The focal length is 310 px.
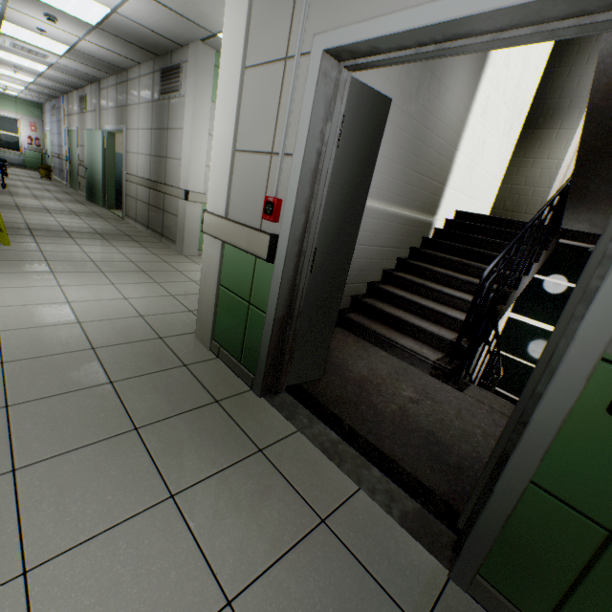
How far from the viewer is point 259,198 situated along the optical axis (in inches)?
80.0

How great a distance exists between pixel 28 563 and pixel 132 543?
0.32m

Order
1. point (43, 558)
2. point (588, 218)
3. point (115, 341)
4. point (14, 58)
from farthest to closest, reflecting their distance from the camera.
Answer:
point (14, 58)
point (588, 218)
point (115, 341)
point (43, 558)

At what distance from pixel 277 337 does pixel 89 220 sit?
710cm

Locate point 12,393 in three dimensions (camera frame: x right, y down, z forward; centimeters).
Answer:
(-171, 51, 178)

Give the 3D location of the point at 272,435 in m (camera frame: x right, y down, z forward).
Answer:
(-0.21, 0.80, 1.88)

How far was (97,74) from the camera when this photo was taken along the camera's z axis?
7.66 m

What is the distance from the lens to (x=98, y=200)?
355 inches

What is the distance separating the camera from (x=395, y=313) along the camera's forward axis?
365 cm

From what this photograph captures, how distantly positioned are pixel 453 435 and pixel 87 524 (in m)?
2.21

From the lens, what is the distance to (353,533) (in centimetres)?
141

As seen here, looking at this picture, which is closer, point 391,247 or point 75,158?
point 391,247

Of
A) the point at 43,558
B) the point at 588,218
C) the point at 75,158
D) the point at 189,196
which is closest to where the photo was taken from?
the point at 43,558

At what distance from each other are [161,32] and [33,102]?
17153mm

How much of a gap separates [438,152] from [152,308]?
4166 mm

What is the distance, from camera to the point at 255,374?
2.20 m

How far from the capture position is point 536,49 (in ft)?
16.9

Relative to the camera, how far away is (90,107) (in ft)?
30.5

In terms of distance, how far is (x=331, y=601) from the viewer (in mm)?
1149

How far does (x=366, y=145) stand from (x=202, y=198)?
4274mm

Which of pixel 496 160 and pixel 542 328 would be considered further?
pixel 542 328

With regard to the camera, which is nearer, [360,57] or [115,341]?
[360,57]

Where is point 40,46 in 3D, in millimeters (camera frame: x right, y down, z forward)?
(-5583, -5462, 6438)
